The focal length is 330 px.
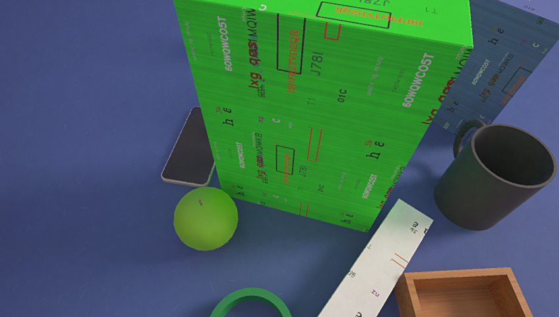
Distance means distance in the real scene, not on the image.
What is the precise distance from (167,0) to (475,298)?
795mm

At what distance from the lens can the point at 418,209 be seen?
453 millimetres

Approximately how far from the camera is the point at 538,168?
1.273 feet

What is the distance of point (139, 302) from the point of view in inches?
14.91

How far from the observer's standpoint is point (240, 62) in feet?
0.858

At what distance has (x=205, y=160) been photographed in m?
0.485

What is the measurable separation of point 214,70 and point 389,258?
10.84 inches

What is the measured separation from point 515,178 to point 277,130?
32.7 cm

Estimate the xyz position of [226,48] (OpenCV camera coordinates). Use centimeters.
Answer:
(-4.1, -8.4, 25.4)

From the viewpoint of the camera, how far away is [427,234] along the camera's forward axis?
0.431 metres

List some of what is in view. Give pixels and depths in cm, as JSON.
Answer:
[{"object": "phone", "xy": [191, 154], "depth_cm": 49.1}, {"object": "box", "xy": [321, 95], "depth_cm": 26.5}, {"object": "mug", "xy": [482, 189], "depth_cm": 37.5}]

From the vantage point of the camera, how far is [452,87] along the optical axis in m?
0.484

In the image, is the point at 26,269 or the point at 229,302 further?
the point at 26,269

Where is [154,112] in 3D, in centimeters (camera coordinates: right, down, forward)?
(-20.7, -7.6, 55.0)

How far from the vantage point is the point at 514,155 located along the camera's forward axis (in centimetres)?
41.6

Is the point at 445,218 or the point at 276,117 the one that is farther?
the point at 445,218

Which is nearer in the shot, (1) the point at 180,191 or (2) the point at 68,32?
(1) the point at 180,191

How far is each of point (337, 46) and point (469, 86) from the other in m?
0.330
